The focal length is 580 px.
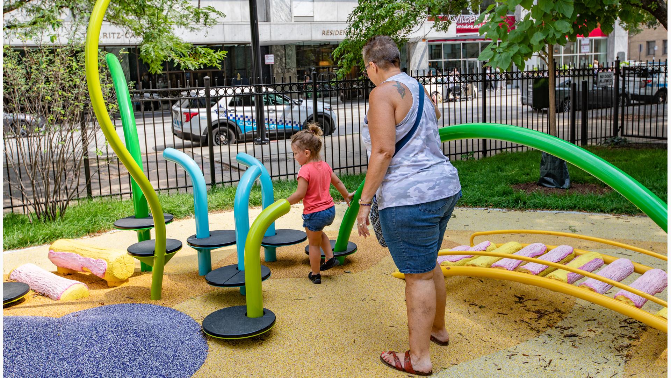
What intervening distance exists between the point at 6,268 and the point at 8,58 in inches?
95.9

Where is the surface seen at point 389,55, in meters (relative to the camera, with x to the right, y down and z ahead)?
(0.27, -0.66, 2.86)

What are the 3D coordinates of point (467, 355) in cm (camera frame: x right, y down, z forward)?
(73, 93, 321)

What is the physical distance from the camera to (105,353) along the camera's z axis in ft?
10.3

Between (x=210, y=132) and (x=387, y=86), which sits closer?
(x=387, y=86)

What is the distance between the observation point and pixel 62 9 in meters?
9.78

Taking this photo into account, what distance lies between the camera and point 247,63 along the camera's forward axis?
2744 cm

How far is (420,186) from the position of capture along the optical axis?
274 cm

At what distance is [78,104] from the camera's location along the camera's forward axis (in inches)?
249

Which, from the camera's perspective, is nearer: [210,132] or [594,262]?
[594,262]

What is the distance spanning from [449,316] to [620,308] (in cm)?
101

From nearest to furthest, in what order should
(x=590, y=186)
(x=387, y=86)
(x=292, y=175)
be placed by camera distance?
(x=387, y=86) → (x=590, y=186) → (x=292, y=175)

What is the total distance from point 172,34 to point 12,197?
4.26 metres

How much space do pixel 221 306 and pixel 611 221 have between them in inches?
167

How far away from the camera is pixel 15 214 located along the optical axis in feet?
22.7

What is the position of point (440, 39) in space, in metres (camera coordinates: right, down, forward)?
(5.86, -8.29, 32.00)

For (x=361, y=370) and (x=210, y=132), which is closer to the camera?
(x=361, y=370)

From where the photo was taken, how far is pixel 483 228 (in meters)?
5.95

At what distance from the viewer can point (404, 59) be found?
100ft

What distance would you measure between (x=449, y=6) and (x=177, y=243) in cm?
795

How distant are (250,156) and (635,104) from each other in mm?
13871

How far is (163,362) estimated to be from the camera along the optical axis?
3119 mm

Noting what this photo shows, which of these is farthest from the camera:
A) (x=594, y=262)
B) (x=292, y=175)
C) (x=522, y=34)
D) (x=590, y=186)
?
(x=292, y=175)
